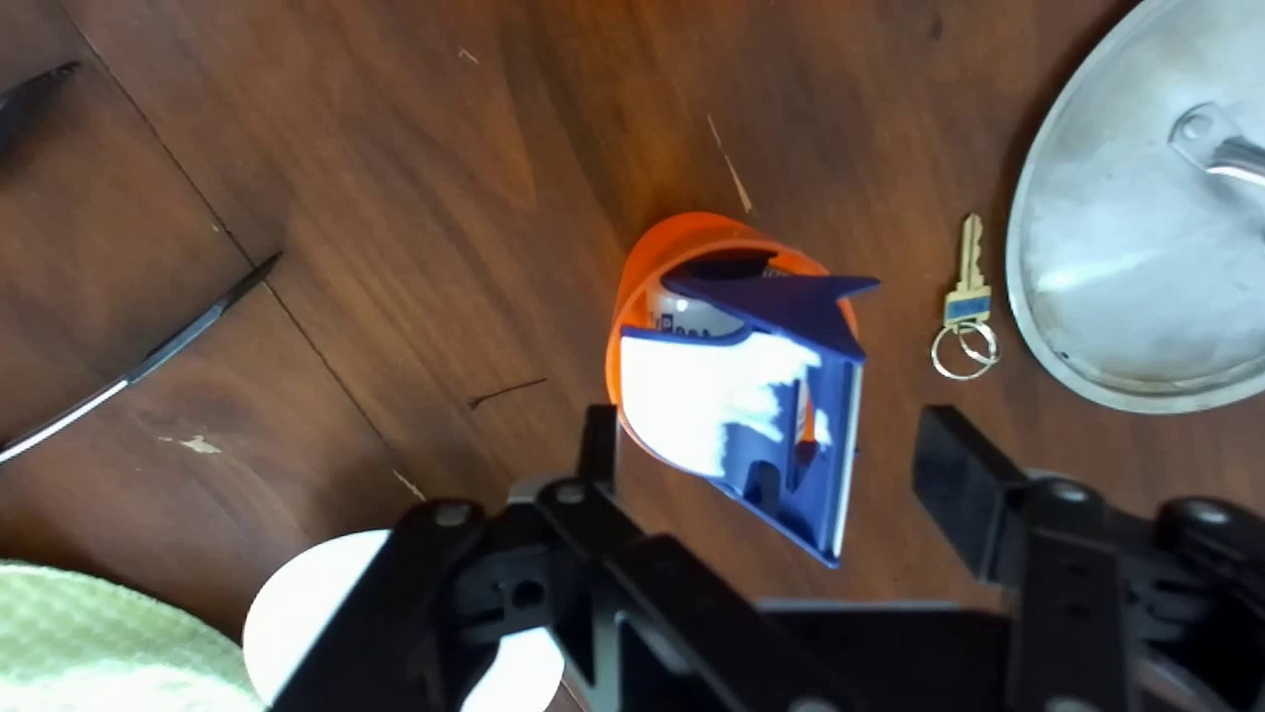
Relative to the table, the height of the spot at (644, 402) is 9cm.
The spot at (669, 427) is 10cm above the table.
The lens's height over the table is 27cm.
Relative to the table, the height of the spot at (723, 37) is 0cm.
